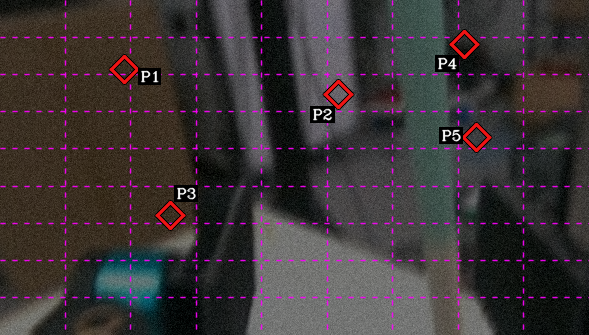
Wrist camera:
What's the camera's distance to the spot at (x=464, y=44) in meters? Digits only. 3.35
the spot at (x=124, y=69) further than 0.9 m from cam yes
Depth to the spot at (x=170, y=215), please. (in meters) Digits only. 2.19
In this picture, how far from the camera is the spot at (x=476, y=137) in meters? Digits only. 2.72
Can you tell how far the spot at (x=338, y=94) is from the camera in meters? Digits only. 2.67
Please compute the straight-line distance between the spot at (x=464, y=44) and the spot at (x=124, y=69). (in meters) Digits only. 2.18
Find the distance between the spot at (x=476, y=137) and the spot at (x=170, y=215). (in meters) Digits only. 1.54
